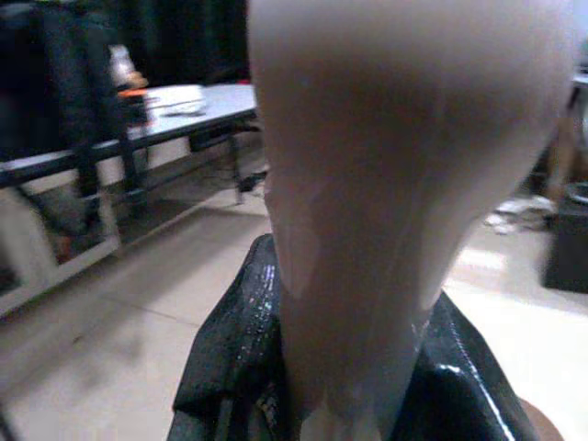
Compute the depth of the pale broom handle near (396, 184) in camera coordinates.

Roughly 0.049 m.

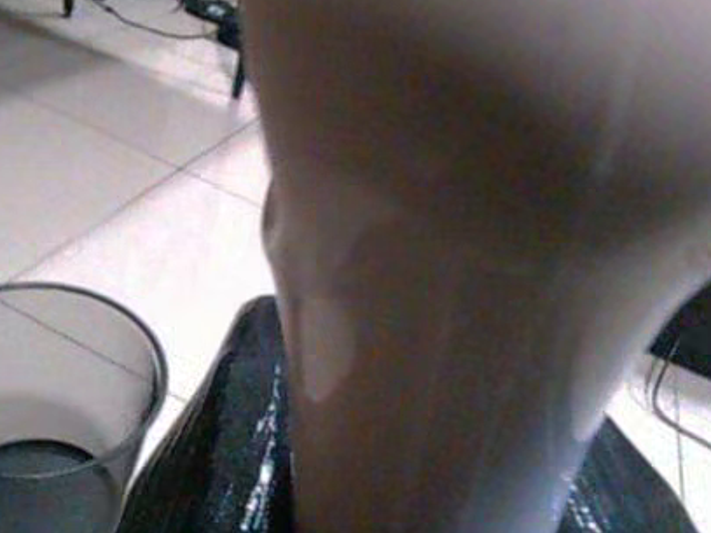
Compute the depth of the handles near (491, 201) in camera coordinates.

Roughly 0.054 m.

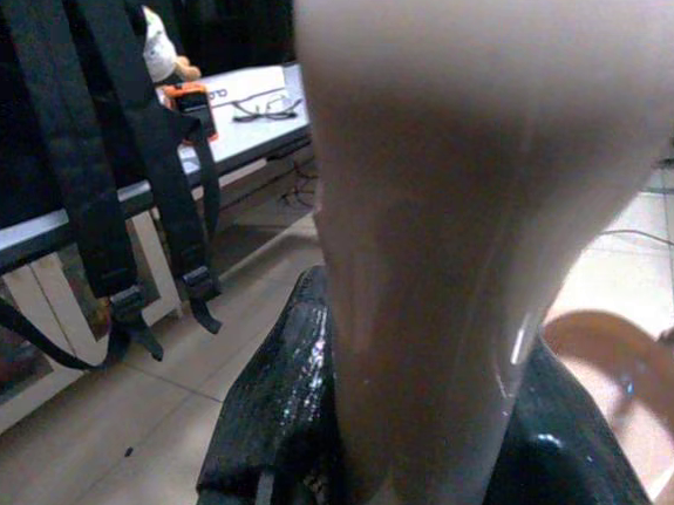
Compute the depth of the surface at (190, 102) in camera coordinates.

Roughly 0.725 m.

